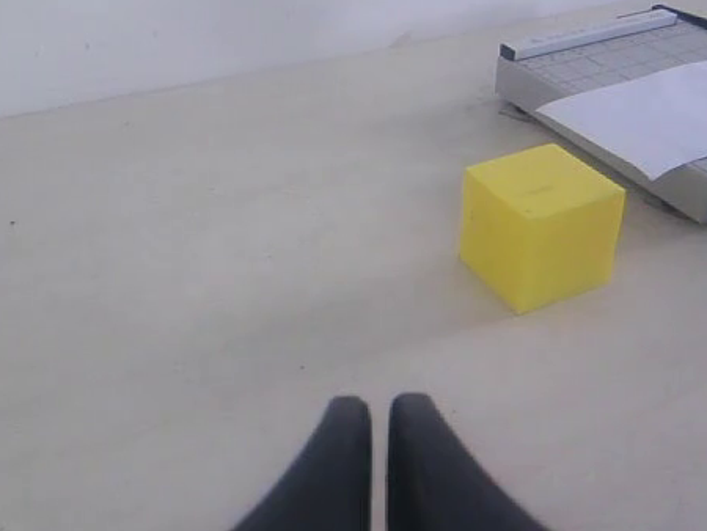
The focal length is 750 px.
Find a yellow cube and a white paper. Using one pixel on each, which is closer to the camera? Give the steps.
Yellow cube: pixel (539, 214), depth ≈ 36.9 cm
White paper: pixel (676, 117), depth ≈ 50.0 cm
Compare the depths: 36.9 < 50.0
Closer to the camera: yellow cube
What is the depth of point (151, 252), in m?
0.450
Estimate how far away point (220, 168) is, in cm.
52.9
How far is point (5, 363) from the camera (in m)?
0.377
